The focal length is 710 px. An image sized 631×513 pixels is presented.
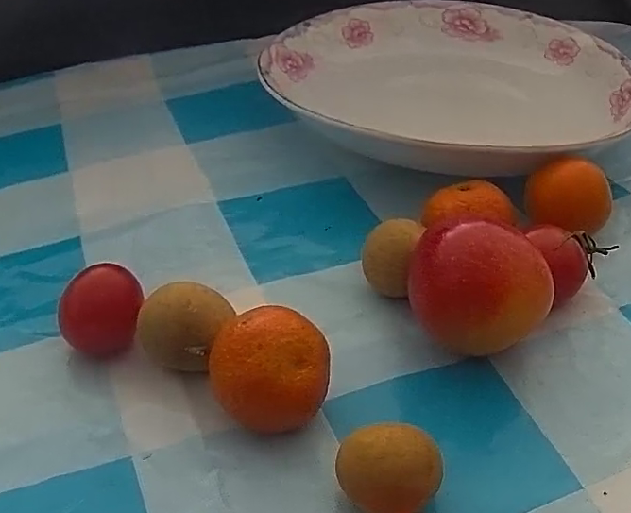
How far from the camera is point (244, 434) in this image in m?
0.189

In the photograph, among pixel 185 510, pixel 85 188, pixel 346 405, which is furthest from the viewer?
pixel 85 188

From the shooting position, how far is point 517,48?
0.370 metres

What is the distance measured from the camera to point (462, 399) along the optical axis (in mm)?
198

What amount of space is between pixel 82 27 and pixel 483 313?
311 millimetres

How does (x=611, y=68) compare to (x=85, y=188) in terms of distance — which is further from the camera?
(x=611, y=68)

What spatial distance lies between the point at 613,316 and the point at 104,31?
322 mm

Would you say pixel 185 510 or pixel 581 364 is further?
pixel 581 364

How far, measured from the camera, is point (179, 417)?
7.62 inches

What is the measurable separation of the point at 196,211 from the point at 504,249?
0.430 feet

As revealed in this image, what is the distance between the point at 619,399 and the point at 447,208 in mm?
85

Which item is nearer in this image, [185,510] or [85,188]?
[185,510]

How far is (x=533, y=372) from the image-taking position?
0.676 ft

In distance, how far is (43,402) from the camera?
0.648 feet

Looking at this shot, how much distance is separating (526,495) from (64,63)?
357mm

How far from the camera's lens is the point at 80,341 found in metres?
0.205

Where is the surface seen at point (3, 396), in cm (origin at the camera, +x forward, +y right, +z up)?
(19.9, -9.6, -3.9)

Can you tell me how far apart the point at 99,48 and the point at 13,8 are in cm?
5.9

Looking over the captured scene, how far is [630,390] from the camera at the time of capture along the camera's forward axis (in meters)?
0.198

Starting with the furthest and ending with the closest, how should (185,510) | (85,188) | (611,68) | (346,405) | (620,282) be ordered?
(611,68) > (85,188) > (620,282) > (346,405) > (185,510)

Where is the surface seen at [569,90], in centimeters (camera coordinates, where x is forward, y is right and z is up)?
(33.9, 12.6, 8.9)

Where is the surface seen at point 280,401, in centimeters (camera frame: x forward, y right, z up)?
(17.8, -0.9, -3.7)

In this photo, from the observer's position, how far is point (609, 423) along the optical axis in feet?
0.621
